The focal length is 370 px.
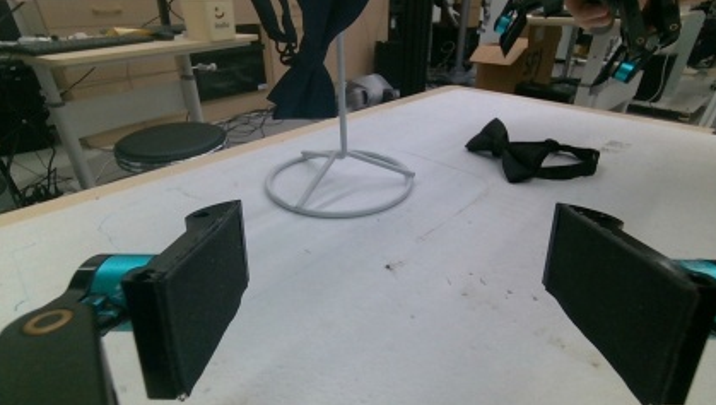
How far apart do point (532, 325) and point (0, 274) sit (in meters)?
0.327

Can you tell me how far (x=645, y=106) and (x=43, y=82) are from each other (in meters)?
3.477

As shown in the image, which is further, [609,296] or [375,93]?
[375,93]

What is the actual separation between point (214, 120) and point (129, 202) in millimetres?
2447

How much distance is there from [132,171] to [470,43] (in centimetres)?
339.8

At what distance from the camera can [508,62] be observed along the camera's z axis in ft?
6.751

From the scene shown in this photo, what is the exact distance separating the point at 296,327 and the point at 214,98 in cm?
264.7

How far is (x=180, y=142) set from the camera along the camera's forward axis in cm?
106.1

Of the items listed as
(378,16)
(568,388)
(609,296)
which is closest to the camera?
(609,296)

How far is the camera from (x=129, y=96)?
1585 millimetres

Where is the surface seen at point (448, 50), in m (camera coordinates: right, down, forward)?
(0.867, -1.457, 3.540)

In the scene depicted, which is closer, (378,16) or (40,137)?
(40,137)

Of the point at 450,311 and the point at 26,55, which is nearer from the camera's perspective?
the point at 450,311

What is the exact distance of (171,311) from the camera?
62 mm

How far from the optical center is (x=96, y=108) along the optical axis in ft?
4.906

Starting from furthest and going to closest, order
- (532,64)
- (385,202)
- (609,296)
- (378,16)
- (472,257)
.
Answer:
1. (378,16)
2. (532,64)
3. (385,202)
4. (472,257)
5. (609,296)

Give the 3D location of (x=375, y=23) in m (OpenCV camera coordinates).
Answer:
(0.149, -1.564, 3.224)

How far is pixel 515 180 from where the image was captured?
1.135 feet

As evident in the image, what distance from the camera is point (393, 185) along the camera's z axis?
34.5 cm

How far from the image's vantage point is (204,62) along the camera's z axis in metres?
2.390

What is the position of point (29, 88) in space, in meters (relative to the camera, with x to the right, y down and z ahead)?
(-1.714, -0.599, 1.931)

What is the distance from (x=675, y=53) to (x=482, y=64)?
1.715 meters

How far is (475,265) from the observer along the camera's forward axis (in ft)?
0.797
